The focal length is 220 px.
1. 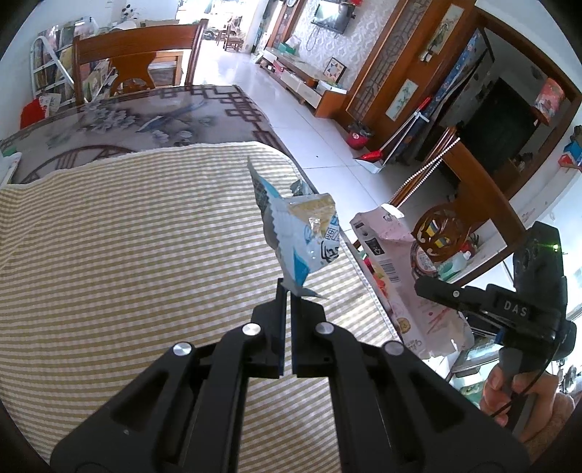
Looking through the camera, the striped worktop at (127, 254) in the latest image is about 21.7 centimeters away.
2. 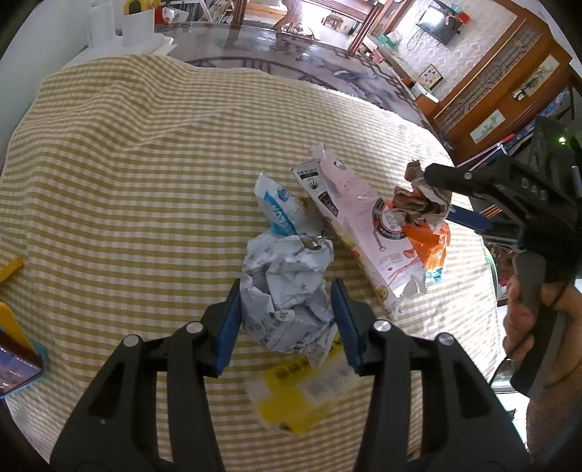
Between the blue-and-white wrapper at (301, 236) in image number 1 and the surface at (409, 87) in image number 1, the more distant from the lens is the surface at (409, 87) in image number 1.
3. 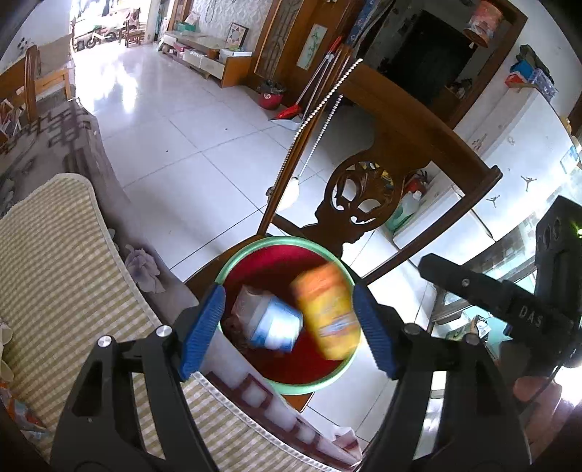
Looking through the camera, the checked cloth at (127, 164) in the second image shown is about 17.4 centimeters away.
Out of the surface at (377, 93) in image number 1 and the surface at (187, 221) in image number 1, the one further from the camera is the surface at (377, 93) in image number 1.
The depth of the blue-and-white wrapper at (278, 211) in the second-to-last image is 15.4 centimeters.
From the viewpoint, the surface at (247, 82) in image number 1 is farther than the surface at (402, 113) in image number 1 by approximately 64.4 centimeters.
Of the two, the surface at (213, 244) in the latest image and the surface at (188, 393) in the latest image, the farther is the surface at (213, 244) in the latest image.
